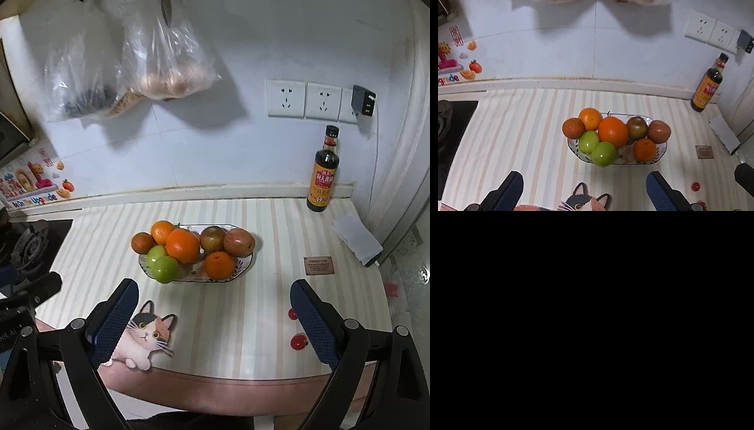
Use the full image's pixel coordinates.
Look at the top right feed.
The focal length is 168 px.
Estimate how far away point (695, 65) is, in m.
0.446
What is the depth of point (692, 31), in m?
0.350
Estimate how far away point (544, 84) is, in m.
0.566
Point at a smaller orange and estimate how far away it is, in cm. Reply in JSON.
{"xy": [590, 118], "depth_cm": 43.2}
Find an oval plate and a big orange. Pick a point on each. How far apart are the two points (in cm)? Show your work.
Oval plate: pixel (660, 151), depth ≈ 41.6 cm
Big orange: pixel (613, 132), depth ≈ 39.5 cm
Difference in the image plane ≈ 14.8 cm
Depth difference = 41.6 - 39.5 = 2.1 cm
Distance = √(difference in the image plane² + depth difference²) = √(14.8² + 2.1²) = 14.9 cm
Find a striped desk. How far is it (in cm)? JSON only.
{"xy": [527, 136], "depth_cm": 47.0}
